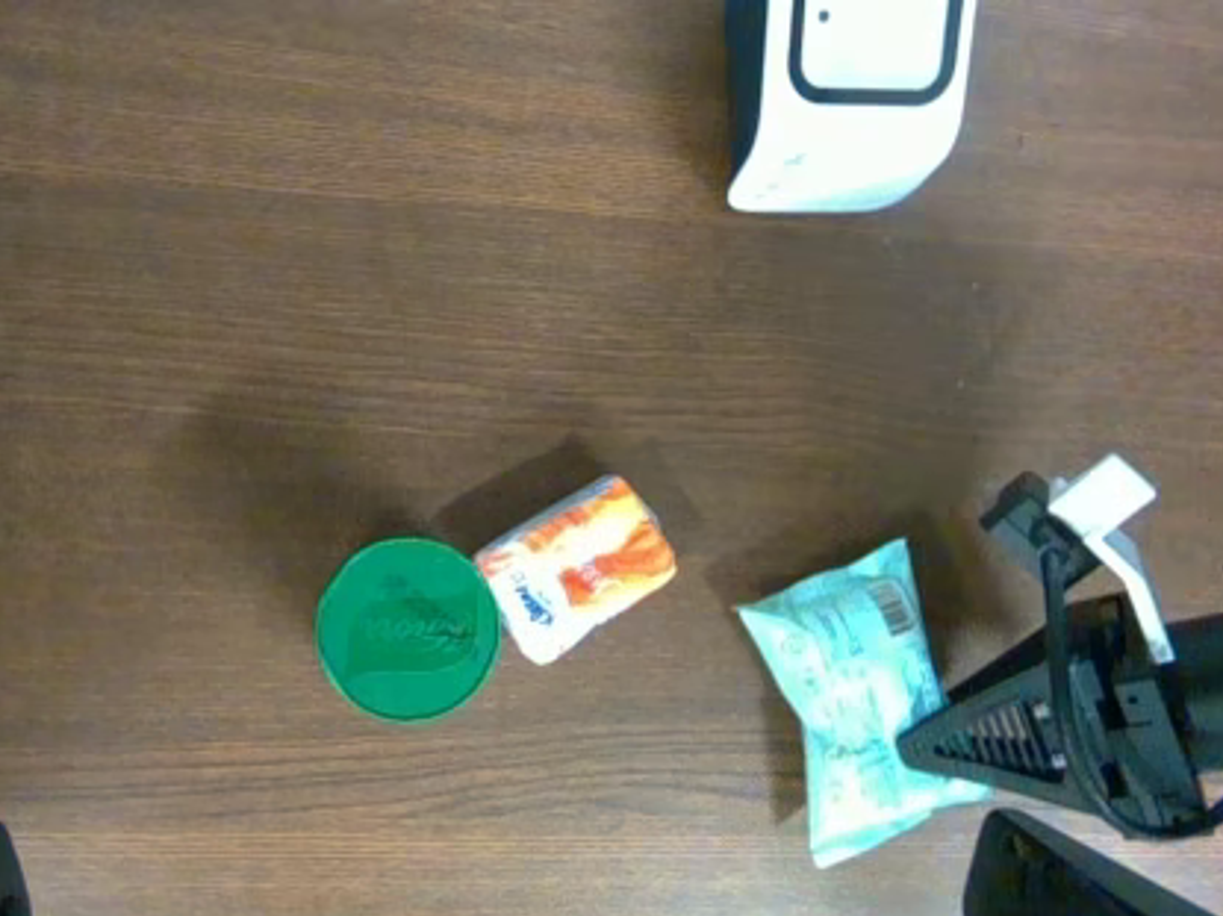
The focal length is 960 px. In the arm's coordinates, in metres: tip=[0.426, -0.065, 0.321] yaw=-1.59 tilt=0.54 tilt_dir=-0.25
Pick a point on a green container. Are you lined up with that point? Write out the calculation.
Green container: at (405, 608)
Where the gripper would land: (404, 671)
Gap right in the picture ~ 0.001 m
Gap up in the picture ~ 0.023 m
Picture right, in the arm's axes = (cos(yaw), sin(yaw)) = (cos(-1.59), sin(-1.59)) = (-0.019, -1.000)
Picture up, in the arm's axes = (-sin(yaw), cos(yaw)) = (1.000, -0.019)
Move = gap right * picture right + gap up * picture up = 0.001 * (-0.019, -1.000) + 0.023 * (1.000, -0.019) = (0.023, -0.001) m
Goal = tip + move = (0.426, -0.065) + (0.023, -0.001) = (0.449, -0.066) m
Distance to move = sqrt(0.023**2 + (-0.001)**2) = 0.023 m
Lined up (within 0.02 m)? 0.023 >= 0.02, so no
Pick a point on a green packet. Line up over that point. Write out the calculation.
Green packet: at (838, 631)
Where the gripper would land: (404, 671)
Gap right in the picture ~ 0.190 m
Gap up in the picture ~ 0.013 m
Picture right, in the arm's axes = (cos(yaw), sin(yaw)) = (cos(-1.59), sin(-1.59)) = (-0.019, -1.000)
Picture up, in the arm's axes = (-sin(yaw), cos(yaw)) = (1.000, -0.019)
Move = gap right * picture right + gap up * picture up = 0.190 * (-0.019, -1.000) + 0.013 * (1.000, -0.019) = (0.009, -0.190) m
Goal = tip + move = (0.426, -0.065) + (0.009, -0.190) = (0.435, -0.255) m
Distance to move = sqrt(0.009**2 + (-0.190)**2) = 0.190 m
Lined up already (within 0.02 m)? 0.190 >= 0.02, so no
